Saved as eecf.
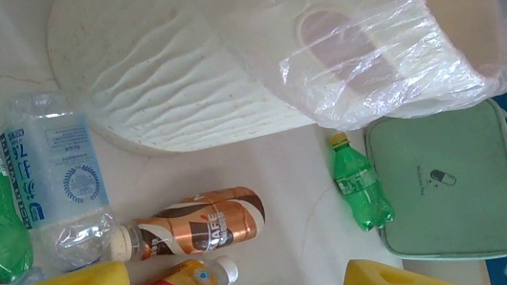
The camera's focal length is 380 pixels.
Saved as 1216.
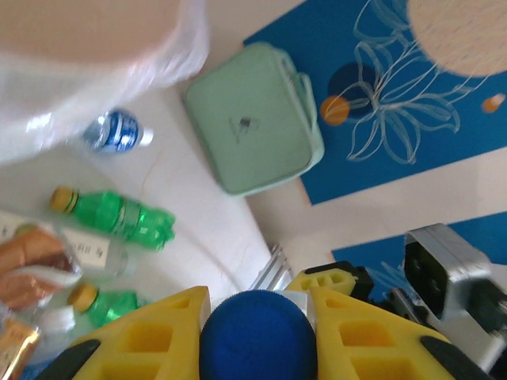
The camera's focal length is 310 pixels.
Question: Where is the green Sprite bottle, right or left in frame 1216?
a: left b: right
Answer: a: left

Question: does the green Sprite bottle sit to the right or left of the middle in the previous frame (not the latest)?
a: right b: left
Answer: a: right

